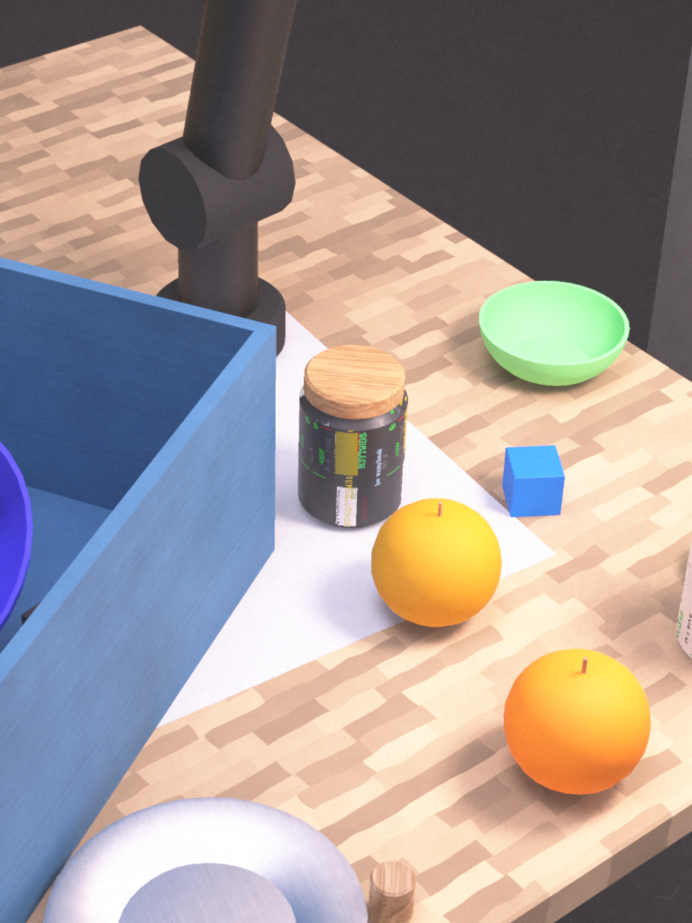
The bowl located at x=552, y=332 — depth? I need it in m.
1.44 meters
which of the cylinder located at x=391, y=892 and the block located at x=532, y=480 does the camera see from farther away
The block
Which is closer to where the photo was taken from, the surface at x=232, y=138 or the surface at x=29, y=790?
The surface at x=29, y=790
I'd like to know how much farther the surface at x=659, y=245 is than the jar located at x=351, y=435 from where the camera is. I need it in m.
1.66 meters
